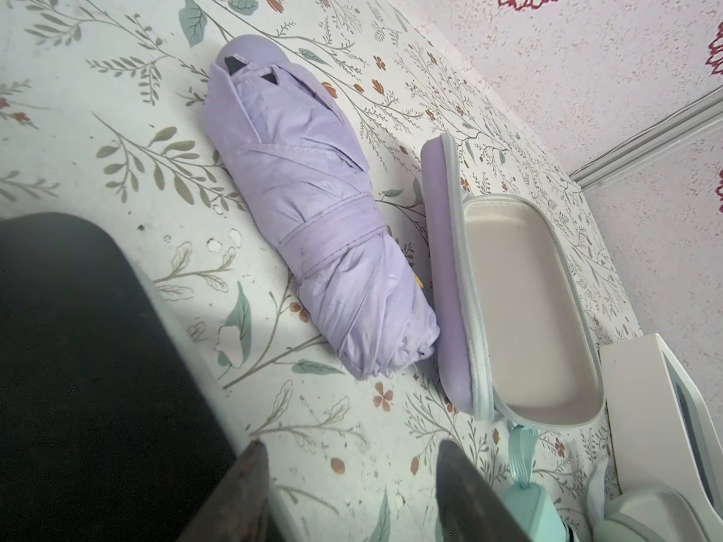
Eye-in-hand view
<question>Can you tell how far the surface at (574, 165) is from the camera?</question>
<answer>Approximately 74 centimeters</answer>
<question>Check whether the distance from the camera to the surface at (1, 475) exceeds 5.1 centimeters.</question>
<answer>Yes</answer>
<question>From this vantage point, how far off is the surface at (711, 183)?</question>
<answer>Approximately 60 centimeters</answer>
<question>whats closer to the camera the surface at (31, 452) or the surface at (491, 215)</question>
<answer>The surface at (31, 452)</answer>
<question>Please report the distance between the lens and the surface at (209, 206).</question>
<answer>Approximately 15 centimeters</answer>
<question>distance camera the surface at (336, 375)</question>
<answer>Approximately 16 centimeters</answer>
